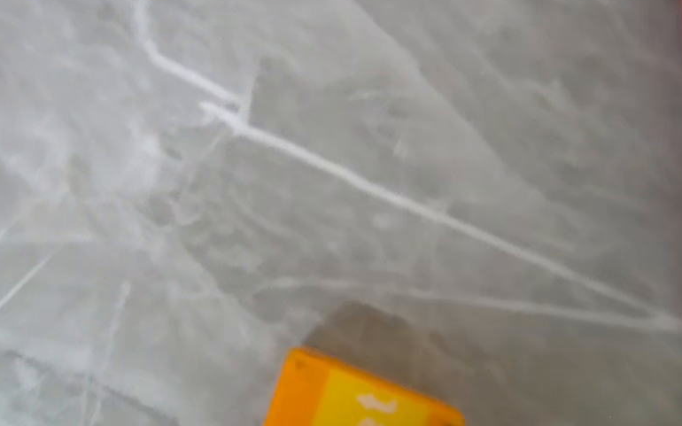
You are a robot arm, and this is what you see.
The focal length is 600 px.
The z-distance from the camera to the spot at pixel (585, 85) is 0.109 metres.
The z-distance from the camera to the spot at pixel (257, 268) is 0.106 metres.
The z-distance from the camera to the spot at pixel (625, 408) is 0.100 metres.
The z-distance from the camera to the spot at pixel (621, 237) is 0.104 metres.
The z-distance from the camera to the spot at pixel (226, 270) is 0.106 metres.
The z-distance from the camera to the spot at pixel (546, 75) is 0.109 metres.
